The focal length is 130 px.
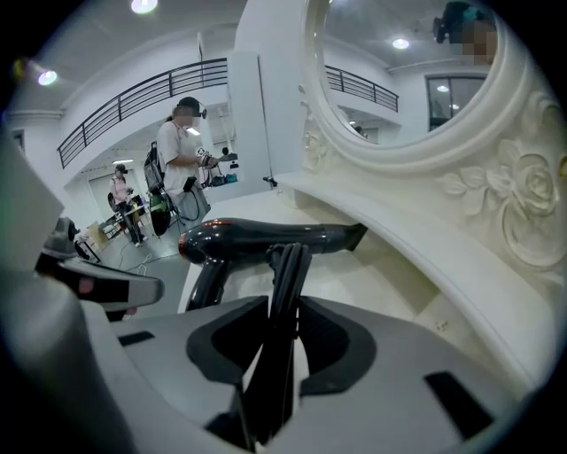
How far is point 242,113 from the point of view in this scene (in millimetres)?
830

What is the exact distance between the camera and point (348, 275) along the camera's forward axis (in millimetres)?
193

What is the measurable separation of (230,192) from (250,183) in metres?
0.19

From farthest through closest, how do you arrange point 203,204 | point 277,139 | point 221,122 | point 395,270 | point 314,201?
point 221,122, point 203,204, point 277,139, point 314,201, point 395,270

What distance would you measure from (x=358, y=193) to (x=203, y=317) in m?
0.29

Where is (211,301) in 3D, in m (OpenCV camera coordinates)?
(-0.090, 0.088, 0.142)

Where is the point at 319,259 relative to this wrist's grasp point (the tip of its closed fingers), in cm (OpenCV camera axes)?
(6.9, 0.0, 12.6)

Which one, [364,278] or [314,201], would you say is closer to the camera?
[364,278]

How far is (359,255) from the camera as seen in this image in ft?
0.73

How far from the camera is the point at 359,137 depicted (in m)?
0.25

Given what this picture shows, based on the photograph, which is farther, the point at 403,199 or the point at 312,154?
the point at 312,154

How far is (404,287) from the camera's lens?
0.15m

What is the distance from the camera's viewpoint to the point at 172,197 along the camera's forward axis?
89.6cm

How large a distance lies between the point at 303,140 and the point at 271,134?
598 millimetres

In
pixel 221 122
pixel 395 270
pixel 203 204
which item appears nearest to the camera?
pixel 395 270

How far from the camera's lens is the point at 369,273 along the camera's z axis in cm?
18.7

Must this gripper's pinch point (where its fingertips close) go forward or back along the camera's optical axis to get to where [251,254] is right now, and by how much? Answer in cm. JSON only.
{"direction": "forward", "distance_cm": 8.3}

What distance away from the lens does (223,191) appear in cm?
109.4

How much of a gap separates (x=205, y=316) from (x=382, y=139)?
38.7 cm

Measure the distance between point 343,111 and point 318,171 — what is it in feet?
0.65

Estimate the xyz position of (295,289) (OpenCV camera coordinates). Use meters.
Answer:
(0.009, 0.049, 0.103)

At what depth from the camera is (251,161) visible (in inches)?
40.88

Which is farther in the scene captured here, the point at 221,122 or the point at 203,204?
the point at 221,122

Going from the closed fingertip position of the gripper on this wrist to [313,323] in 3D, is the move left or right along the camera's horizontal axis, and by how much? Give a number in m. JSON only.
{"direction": "right", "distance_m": 0.027}

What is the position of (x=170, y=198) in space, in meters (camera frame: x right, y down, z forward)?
(-0.948, -0.261, 0.907)

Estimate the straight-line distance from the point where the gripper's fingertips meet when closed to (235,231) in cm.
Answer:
11.0

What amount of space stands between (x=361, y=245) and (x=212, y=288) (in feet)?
0.87
